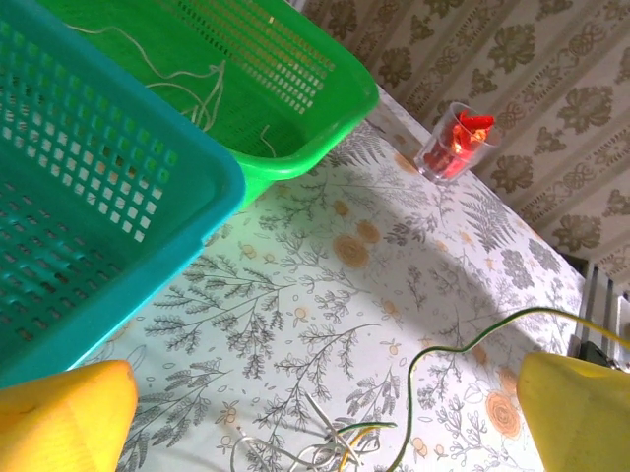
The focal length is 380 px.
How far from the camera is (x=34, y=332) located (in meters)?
0.216

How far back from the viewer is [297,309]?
1.021ft

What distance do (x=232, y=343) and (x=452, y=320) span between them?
23.0 cm

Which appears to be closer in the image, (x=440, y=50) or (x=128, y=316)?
(x=128, y=316)

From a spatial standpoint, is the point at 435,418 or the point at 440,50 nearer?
the point at 435,418

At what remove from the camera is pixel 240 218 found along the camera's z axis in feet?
1.117

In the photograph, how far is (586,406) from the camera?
7.1cm

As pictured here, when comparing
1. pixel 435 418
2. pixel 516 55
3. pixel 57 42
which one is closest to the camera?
pixel 57 42

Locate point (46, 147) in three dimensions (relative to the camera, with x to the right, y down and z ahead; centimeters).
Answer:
(-18.5, -6.1, 25.8)

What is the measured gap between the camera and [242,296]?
0.968 ft

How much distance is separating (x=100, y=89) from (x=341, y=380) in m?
0.252

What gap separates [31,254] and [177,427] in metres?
0.142

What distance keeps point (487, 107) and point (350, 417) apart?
557 mm

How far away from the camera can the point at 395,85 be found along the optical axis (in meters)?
0.710

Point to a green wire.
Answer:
(465,349)

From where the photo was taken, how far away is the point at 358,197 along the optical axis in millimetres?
441

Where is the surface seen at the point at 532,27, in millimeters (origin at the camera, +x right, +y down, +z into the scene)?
(312, -307, 554)

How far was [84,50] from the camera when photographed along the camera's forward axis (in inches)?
8.65
